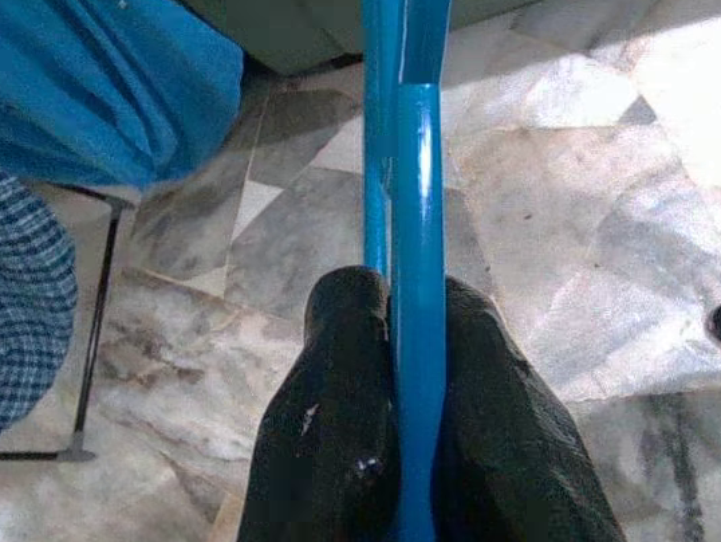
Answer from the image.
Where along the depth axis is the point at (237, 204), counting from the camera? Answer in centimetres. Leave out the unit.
106.3
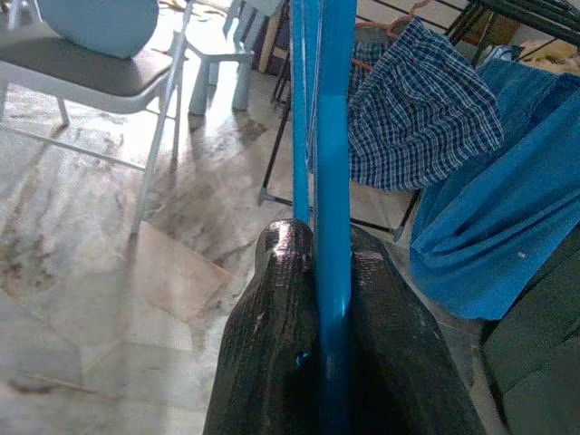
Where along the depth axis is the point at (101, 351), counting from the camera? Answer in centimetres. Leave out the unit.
76.4
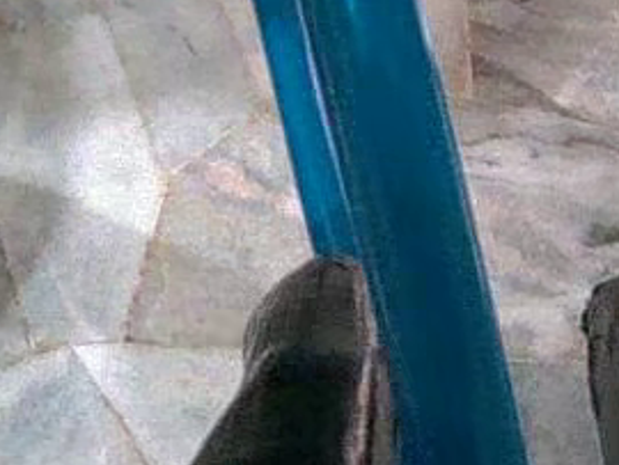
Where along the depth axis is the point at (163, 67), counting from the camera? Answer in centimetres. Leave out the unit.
87.9
